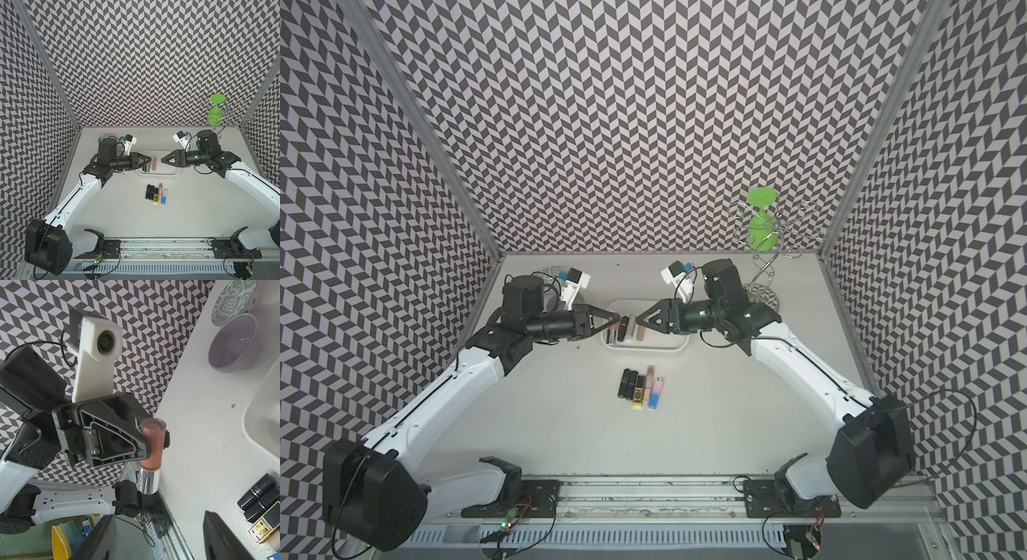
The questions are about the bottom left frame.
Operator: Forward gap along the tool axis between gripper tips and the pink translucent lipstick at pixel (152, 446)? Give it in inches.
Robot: 2.3
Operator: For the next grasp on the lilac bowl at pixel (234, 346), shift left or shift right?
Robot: right
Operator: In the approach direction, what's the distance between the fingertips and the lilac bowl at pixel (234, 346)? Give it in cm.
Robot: 37.6
